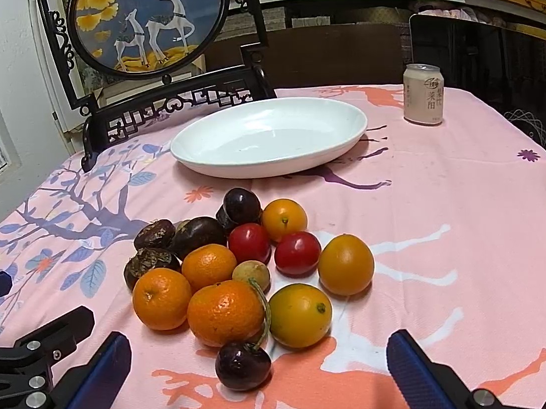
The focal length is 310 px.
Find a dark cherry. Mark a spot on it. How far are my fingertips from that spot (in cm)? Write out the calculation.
Where the fingertips would meet: pixel (263, 331), depth: about 12.9 cm
Dark cherry: pixel (243, 365), depth: about 14.1 cm
Ahead = object depth - fingertip depth = 14.1 - 12.9 = 1.2 cm
Right of the fingertips: about -1.0 cm
Down from the fingertips: about 2.1 cm
Total distance = sqrt(ahead^2 + right^2 + down^2) = sqrt(1.2^2 + (-1.0)^2 + 2.1^2) = 2.6 cm
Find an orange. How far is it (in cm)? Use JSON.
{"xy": [225, 313], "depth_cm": 15.9}
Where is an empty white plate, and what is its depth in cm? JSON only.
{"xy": [215, 166], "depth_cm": 29.1}
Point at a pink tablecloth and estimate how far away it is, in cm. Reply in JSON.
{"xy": [489, 246], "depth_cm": 19.0}
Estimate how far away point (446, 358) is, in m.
0.139
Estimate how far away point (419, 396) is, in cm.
8.1
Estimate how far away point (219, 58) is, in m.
1.115
